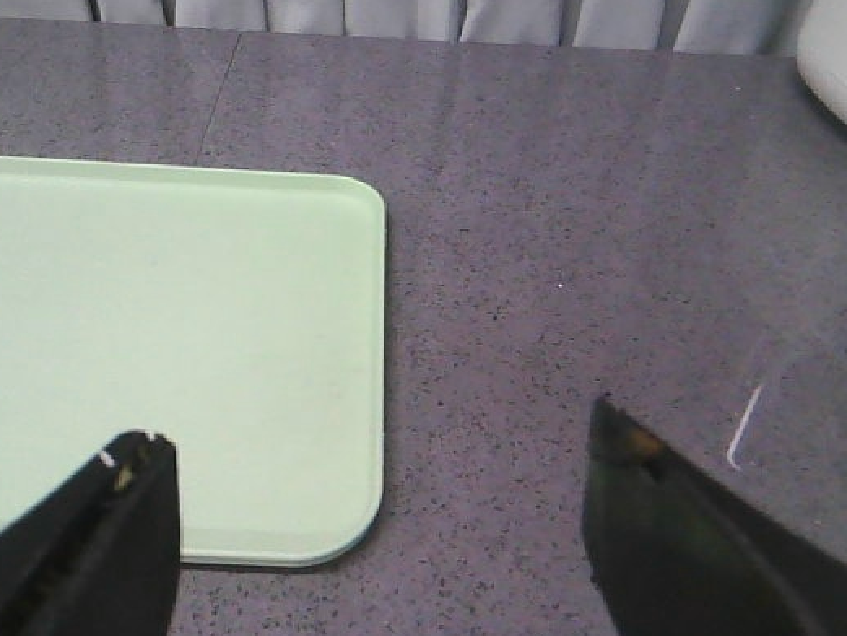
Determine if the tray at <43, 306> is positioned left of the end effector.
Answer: yes
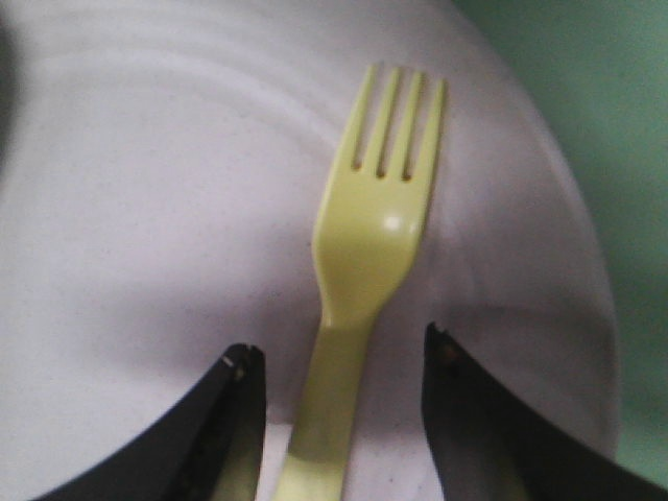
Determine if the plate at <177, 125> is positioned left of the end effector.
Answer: yes
